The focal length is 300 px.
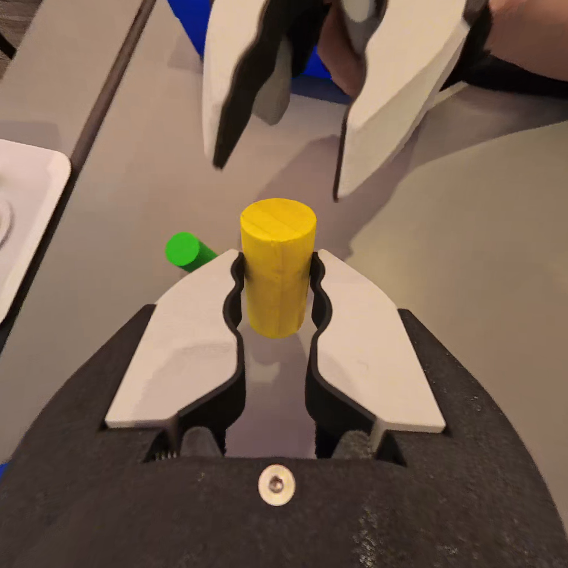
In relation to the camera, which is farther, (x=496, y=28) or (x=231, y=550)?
(x=496, y=28)

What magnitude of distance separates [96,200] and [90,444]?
0.365 metres

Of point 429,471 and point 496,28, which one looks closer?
point 429,471

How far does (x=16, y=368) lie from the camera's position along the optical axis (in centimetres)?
32.2

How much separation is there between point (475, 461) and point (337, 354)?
0.111ft

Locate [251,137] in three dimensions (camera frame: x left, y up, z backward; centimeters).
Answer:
(3.8, 16.9, -34.0)

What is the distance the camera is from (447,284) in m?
0.289

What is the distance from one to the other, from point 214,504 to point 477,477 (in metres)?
0.046

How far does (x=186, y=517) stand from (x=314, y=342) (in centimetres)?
4.7

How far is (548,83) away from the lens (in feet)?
0.972

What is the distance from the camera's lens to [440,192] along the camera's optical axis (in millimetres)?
305

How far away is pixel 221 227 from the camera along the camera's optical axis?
1.065 ft

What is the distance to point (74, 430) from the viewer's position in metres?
0.061

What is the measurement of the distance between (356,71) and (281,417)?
0.270 metres

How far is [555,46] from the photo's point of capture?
0.242 meters

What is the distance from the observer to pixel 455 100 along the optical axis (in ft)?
1.050

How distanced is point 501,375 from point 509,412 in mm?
30

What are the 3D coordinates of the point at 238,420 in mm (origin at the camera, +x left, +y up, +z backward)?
(43, -127, -288)

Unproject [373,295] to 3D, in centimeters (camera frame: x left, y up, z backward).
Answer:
(-3.0, -0.3, -10.1)

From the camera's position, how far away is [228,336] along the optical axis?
83 mm
